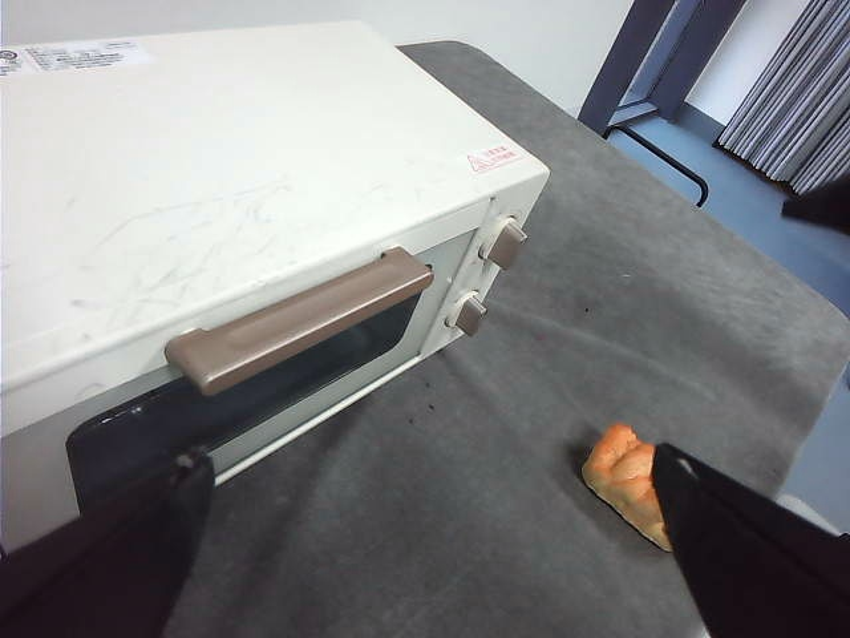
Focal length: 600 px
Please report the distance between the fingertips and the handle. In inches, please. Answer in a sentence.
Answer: Measured at the fingertips, my distance to the handle is 6.4 inches.
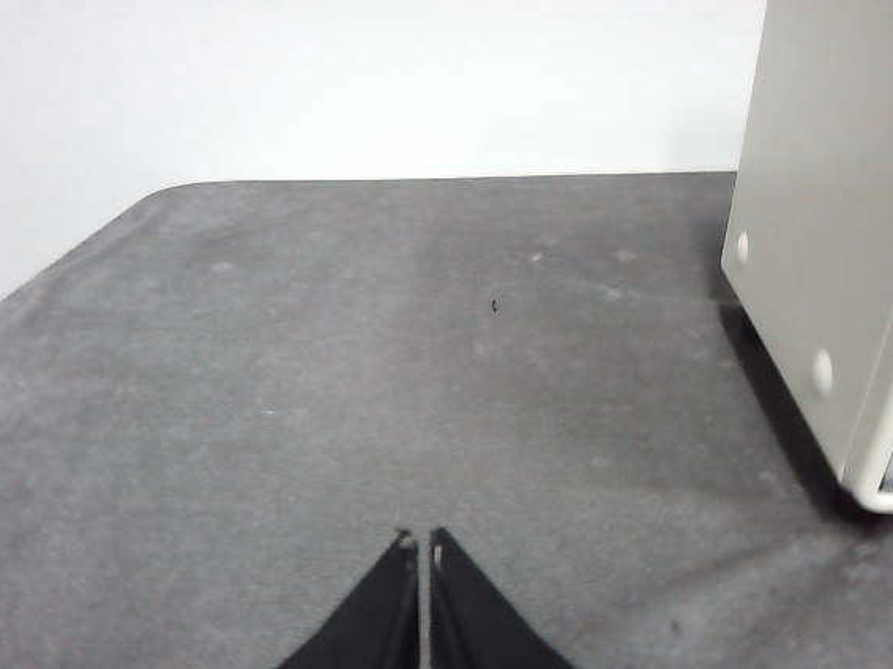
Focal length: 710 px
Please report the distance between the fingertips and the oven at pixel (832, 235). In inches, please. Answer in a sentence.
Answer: Measured at the fingertips, my distance to the oven at pixel (832, 235) is 9.2 inches.
